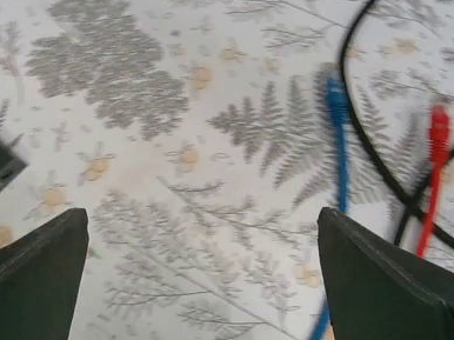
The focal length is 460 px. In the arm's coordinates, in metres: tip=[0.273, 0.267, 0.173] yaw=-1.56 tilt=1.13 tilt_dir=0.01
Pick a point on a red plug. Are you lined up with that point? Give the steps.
Red plug: at (439, 132)
Going straight down, the gripper lands at: (202, 250)
Offset right in the picture ~ 0.150 m
Offset up in the picture ~ 0.073 m
Picture right, in the arm's axes = (cos(yaw), sin(yaw)) = (cos(-1.56), sin(-1.56)) = (0.011, -1.000)
Picture up, in the arm's axes = (-sin(yaw), cos(yaw)) = (1.000, 0.011)
Move = offset right * picture right + offset up * picture up = 0.150 * (0.011, -1.000) + 0.073 * (1.000, 0.011) = (0.075, -0.149) m
New position = tip + move = (0.273, 0.267) + (0.075, -0.149) = (0.348, 0.118) m
Length of the move = sqrt(0.075**2 + (-0.149)**2) = 0.167 m
Lined up (within 0.02 m)? 0.167 >= 0.02, so no
